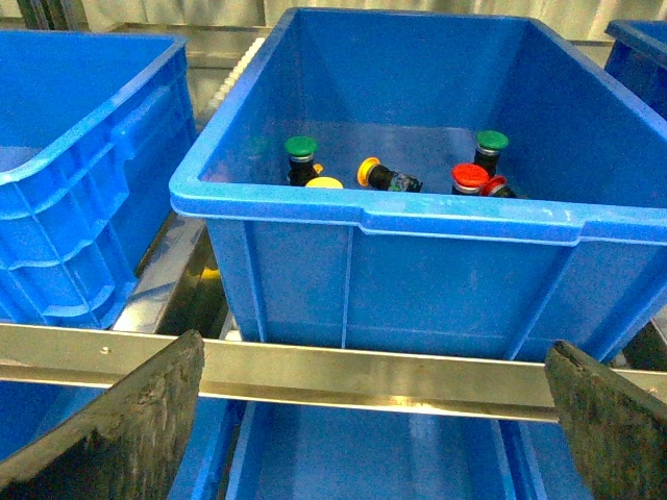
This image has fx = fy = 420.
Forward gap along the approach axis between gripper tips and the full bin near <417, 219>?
approximately 12.9cm
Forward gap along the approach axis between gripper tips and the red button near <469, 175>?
approximately 38.4cm
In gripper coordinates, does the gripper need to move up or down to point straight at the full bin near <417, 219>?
down
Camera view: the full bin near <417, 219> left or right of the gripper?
right
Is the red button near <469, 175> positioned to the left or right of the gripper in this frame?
right
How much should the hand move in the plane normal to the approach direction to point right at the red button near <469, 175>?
right 14.9cm; down 9.0cm
